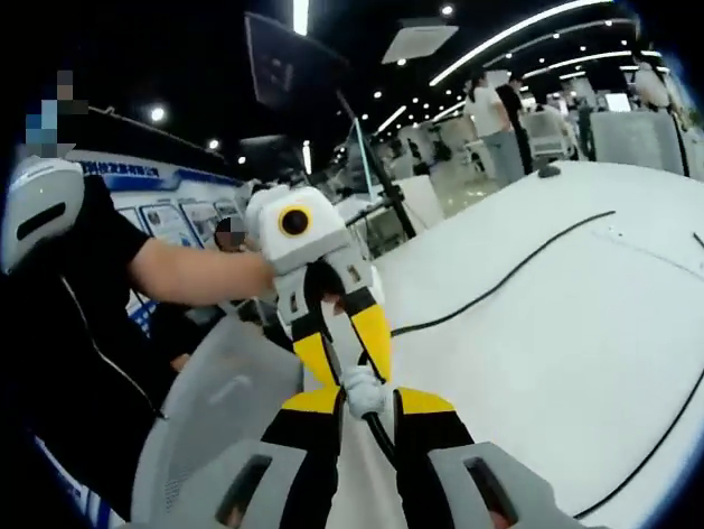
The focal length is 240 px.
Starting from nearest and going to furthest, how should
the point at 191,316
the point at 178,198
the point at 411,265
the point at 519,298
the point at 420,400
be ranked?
the point at 420,400 → the point at 519,298 → the point at 411,265 → the point at 191,316 → the point at 178,198

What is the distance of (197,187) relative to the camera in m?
2.810

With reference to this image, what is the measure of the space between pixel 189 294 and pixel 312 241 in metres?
0.236

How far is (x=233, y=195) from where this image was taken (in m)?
4.084

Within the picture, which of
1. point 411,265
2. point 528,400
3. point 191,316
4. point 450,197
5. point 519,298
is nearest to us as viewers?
point 528,400

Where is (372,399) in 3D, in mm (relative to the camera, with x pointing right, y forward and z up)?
(11, 113, -72)

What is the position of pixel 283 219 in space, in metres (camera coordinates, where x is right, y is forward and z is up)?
(-0.058, 0.195, 0.039)

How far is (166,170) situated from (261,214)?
3.122 m

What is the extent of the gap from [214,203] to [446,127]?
15.730 ft

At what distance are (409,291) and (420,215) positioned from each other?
1.790 metres

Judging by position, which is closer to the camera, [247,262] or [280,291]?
[280,291]

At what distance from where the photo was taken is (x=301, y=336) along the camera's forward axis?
0.160 metres

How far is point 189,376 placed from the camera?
24.8cm

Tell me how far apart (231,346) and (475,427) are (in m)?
0.366

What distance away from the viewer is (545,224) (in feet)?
1.226

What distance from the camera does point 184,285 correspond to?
291mm

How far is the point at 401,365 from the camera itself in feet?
0.942

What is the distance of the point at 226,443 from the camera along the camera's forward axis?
0.638 ft

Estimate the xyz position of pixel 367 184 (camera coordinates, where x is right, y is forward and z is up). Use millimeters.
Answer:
(43, 637, 224)

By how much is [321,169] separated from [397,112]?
222.5 centimetres

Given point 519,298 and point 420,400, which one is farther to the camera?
point 519,298

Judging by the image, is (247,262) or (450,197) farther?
(450,197)

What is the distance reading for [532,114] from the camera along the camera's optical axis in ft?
5.736
